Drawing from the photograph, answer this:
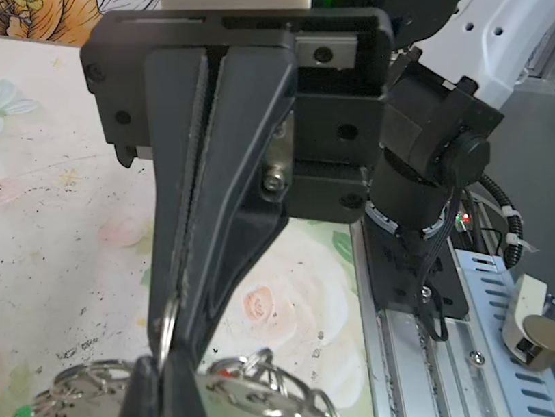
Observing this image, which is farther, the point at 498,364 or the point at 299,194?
the point at 498,364

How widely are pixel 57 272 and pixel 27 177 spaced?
0.405 feet

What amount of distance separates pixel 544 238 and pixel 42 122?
53.0 centimetres

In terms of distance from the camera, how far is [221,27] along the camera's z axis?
0.455 feet

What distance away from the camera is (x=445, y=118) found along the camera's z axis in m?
0.373

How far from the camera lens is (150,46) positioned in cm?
13.6

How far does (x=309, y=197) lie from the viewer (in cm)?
17.0

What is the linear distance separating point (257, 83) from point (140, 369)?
7.4cm

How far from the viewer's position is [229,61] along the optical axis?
13.0 cm

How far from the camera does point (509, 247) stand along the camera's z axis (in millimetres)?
492

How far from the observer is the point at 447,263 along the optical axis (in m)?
0.460

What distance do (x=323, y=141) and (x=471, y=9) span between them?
0.848 ft

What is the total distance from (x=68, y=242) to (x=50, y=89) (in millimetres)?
248

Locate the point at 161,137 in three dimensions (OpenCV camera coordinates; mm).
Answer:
(-31, -18, 120)

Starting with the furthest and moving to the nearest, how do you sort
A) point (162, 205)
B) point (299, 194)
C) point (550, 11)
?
point (550, 11), point (299, 194), point (162, 205)

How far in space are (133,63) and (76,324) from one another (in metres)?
0.276

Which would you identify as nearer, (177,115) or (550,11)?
(177,115)

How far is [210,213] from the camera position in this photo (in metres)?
0.112

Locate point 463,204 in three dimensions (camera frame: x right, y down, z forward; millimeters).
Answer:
(178, -10, 530)

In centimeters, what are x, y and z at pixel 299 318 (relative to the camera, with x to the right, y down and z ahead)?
(1.3, 7.9, 40.6)

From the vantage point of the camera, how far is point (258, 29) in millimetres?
141

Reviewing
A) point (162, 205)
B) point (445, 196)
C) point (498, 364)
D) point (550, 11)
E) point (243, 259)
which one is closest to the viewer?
point (162, 205)
